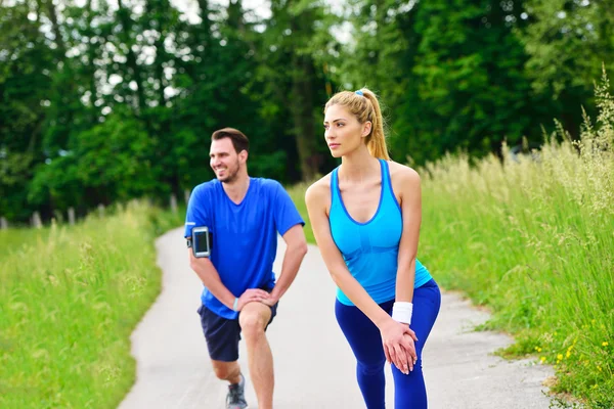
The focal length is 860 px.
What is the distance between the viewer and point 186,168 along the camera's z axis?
38.8 m

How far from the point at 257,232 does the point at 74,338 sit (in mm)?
3682

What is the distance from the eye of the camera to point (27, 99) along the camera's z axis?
41562 millimetres

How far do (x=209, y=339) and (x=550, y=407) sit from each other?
2187 mm

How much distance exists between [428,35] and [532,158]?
2020cm

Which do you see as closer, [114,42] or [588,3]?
[588,3]

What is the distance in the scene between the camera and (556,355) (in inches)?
226

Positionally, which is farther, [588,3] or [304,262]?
[588,3]

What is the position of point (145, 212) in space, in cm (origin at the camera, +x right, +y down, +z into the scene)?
(-522, 25, 2770)

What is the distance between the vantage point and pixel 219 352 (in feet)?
18.2

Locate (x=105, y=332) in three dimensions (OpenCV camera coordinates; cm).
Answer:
(-198, 126, 841)

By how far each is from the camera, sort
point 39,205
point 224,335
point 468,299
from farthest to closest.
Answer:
point 39,205, point 468,299, point 224,335

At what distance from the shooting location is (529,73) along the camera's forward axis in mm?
27969

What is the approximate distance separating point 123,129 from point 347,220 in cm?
3332

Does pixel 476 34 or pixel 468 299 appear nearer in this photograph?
pixel 468 299

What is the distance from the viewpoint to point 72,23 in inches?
1464

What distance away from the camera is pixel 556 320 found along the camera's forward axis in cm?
620

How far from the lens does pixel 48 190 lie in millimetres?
38750

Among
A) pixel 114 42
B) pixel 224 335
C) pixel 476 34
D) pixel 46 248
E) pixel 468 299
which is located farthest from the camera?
pixel 114 42

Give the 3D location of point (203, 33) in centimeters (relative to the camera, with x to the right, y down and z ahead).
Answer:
(-483, -797, 3981)

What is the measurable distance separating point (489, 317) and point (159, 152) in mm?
31841

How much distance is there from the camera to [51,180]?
3712 centimetres

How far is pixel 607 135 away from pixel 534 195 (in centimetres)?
134
